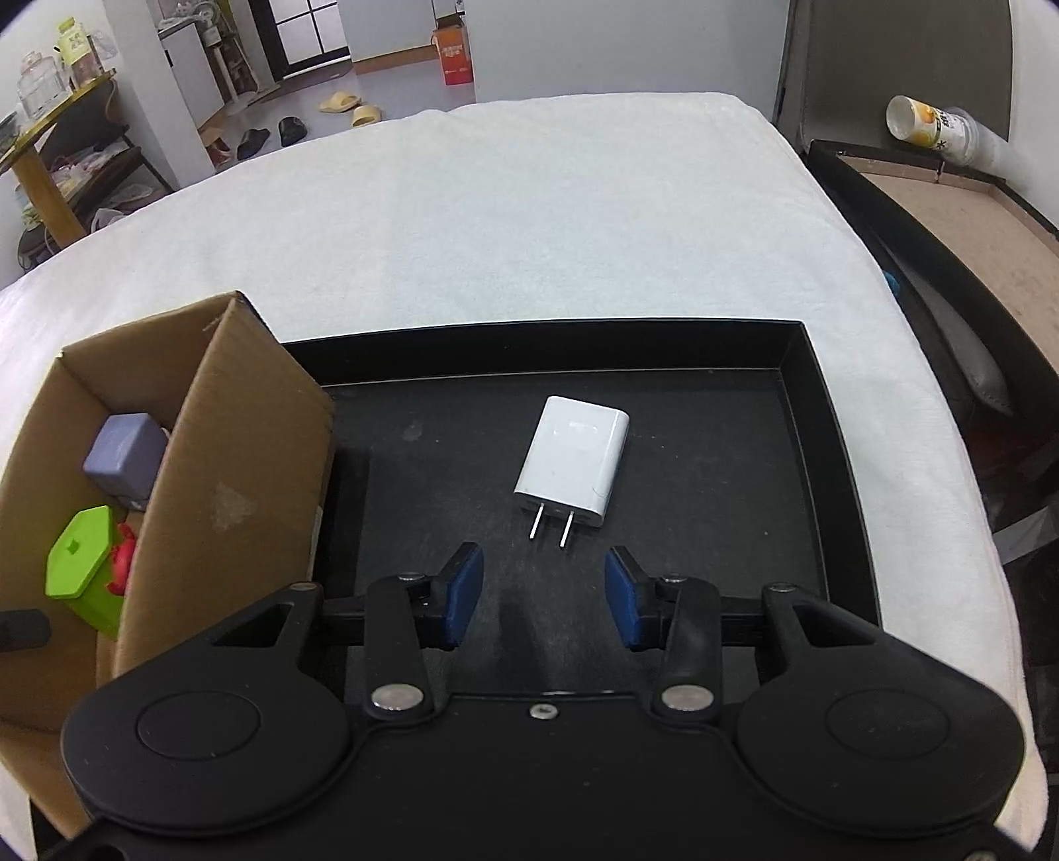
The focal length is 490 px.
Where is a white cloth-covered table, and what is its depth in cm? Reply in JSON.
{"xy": [530, 219], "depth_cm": 31.4}
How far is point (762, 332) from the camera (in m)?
0.212
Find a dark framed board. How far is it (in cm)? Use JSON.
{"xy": [940, 219], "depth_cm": 34.6}
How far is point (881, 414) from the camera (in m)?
0.209
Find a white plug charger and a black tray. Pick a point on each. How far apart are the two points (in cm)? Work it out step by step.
White plug charger: pixel (573, 461), depth: about 19.4 cm
Black tray: pixel (748, 517), depth: about 19.4 cm
Gap in the image plane: about 7.9 cm
Depth gap = 19.4 - 19.4 = 0.0 cm
Total distance = sqrt(gap in the image plane^2 + depth gap^2) = sqrt(7.9^2 + 0.0^2) = 7.9 cm
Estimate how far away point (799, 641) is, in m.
0.067
